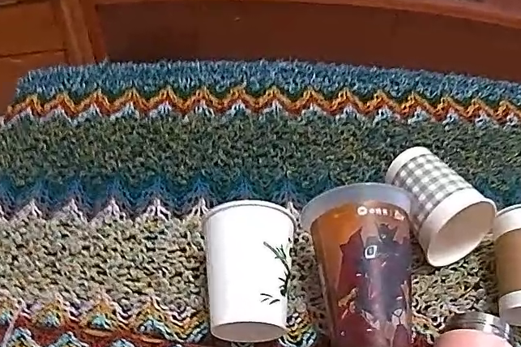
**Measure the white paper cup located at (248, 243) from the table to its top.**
I'd say 2.7 inches.

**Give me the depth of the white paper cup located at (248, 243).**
That's 13.3 inches.

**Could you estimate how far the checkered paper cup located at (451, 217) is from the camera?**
Somewhere near 13.4 inches.

